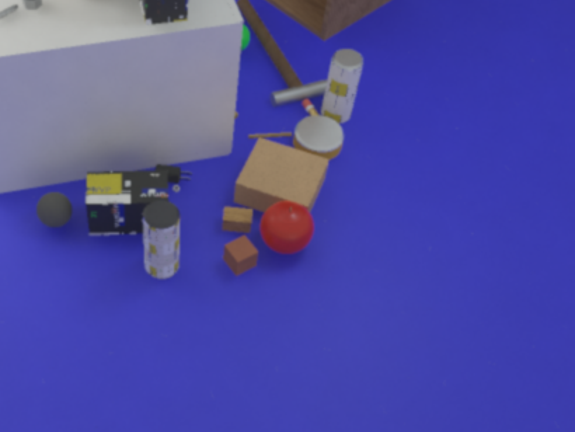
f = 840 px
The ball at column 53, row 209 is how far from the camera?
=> 4.2 ft.
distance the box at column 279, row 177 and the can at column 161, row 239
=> 0.9 ft.
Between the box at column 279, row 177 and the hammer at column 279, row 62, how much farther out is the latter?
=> 0.7 ft.
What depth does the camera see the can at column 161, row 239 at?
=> 4.0 ft.
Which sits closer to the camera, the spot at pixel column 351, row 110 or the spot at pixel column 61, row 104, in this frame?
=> The spot at pixel column 61, row 104.
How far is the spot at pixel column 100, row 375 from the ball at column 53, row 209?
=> 0.9 ft.
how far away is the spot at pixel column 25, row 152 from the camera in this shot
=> 4.3 ft.
